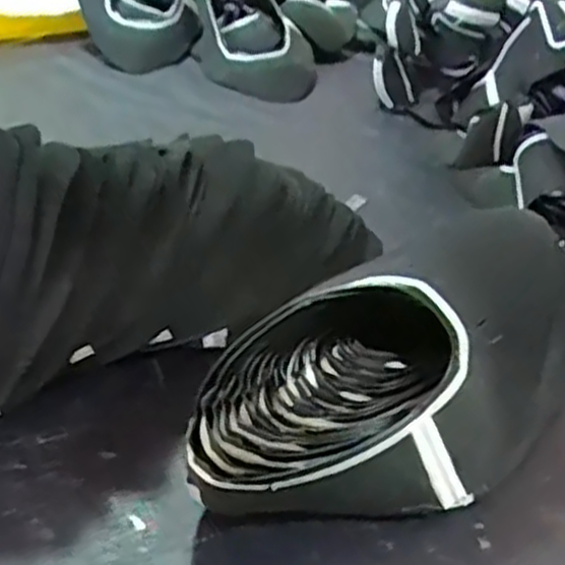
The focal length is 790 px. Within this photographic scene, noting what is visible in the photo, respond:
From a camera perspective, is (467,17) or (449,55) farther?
(449,55)

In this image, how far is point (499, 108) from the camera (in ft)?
2.76

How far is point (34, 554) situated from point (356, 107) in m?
0.77

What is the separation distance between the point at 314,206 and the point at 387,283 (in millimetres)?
167

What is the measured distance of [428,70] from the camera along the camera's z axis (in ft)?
3.52

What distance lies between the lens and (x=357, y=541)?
16.88 inches

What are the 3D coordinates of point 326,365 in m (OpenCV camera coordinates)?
(0.025, 0.048, 0.451)

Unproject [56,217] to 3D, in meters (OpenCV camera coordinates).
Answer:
(-0.128, -0.036, 0.451)

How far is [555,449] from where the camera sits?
51.4cm

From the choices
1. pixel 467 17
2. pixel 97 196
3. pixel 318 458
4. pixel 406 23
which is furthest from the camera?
pixel 406 23

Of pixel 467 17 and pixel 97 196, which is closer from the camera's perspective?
pixel 97 196

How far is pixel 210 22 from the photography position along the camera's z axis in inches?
44.64

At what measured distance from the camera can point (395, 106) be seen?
1.06 metres

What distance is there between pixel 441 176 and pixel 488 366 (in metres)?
0.42

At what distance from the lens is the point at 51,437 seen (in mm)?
469

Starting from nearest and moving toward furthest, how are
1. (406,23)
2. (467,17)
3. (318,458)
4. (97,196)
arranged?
(318,458) < (97,196) < (467,17) < (406,23)

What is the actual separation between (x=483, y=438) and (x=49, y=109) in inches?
27.54

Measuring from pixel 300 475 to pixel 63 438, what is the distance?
0.16 meters

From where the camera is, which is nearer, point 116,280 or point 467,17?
point 116,280

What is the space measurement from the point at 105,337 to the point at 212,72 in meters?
0.66

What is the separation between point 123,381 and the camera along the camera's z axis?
20.20 inches

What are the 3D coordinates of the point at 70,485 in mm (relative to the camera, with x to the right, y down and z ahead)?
(-120, 115, 445)

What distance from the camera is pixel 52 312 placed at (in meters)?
0.46
